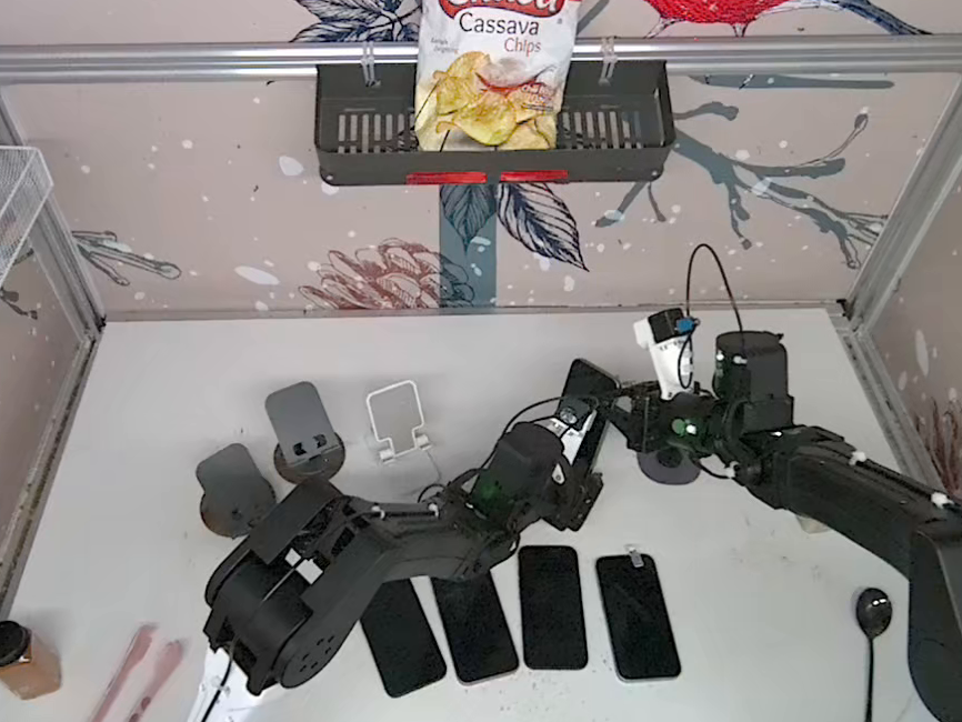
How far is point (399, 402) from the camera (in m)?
0.998
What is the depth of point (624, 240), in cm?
119.8
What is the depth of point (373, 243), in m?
1.193
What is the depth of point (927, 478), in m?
1.102
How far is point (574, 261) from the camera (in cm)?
122.9
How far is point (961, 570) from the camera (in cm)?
49.3
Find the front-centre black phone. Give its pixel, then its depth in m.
(632, 595), 0.943 m
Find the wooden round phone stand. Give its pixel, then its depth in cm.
(308, 445), 101.1 cm
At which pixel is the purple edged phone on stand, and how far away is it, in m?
(480, 643), 0.902 m
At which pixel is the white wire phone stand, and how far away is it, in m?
(396, 413), 0.997 m
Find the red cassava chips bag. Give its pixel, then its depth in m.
(490, 76), 0.879 m
